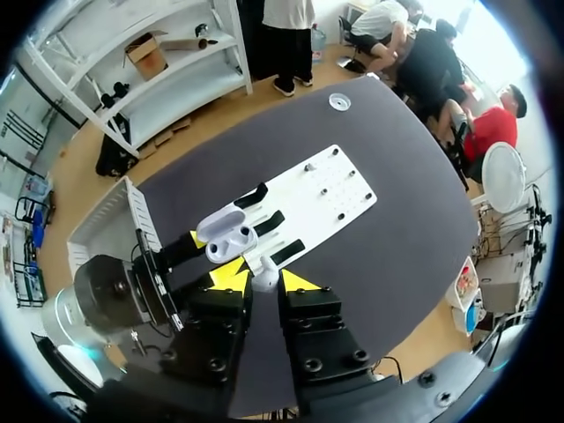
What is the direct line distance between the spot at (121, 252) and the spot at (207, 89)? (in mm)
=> About 1425 mm, straight-line.
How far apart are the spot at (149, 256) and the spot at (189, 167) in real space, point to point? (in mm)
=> Just about 292 mm.
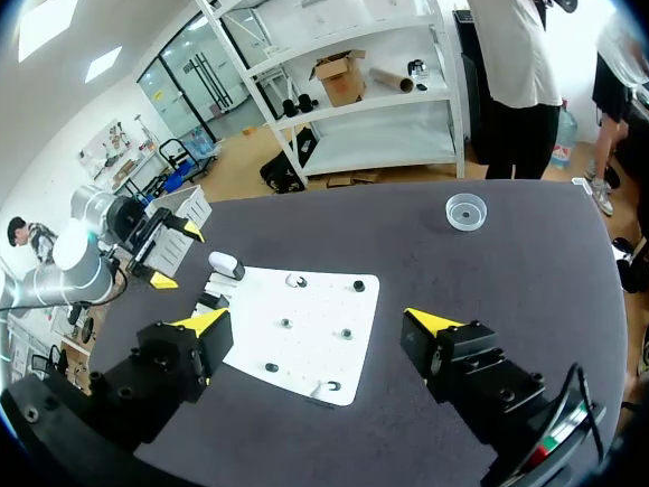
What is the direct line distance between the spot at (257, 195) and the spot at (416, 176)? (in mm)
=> About 1330 mm, straight-line.
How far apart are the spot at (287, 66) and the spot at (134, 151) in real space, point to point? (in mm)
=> Just about 3304 mm.
